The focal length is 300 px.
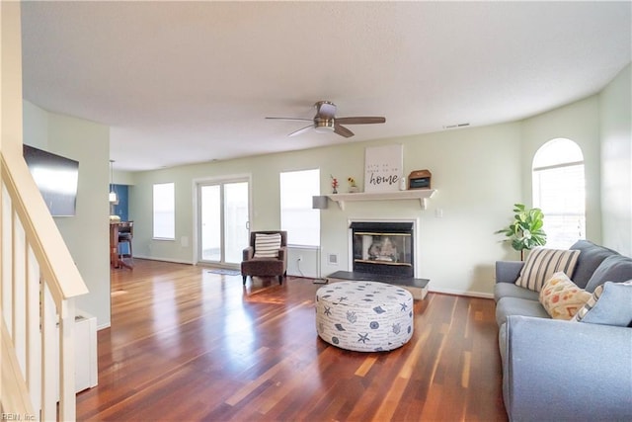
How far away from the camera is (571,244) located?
11.8 feet

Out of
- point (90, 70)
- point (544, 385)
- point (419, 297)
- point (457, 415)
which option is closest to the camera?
point (544, 385)

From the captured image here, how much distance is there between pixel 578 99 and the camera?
3.21 metres

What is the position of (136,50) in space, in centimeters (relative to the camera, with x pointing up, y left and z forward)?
(108, 121, 206)

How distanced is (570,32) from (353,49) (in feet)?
4.53

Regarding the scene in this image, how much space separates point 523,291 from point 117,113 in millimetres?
4474

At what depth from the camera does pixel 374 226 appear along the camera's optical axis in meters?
4.90

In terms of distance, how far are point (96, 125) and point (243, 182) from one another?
124 inches

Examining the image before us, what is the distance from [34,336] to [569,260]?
12.0 ft

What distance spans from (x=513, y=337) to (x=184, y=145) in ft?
16.3

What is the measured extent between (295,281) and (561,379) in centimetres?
416

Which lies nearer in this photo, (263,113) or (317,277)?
(263,113)

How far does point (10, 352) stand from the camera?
1062 millimetres

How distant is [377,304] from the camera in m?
2.59

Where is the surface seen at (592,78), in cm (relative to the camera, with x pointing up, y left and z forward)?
(117, -244, 269)

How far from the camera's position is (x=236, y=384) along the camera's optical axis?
2.11 meters

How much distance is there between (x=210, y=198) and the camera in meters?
6.96

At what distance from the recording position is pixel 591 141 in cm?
321

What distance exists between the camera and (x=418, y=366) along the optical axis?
2363 millimetres

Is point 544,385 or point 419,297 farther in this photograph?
point 419,297

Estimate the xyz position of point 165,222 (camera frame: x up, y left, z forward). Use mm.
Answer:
(-294, 3738, 7570)

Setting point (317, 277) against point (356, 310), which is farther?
point (317, 277)

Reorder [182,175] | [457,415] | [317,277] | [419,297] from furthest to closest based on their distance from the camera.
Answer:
1. [182,175]
2. [317,277]
3. [419,297]
4. [457,415]
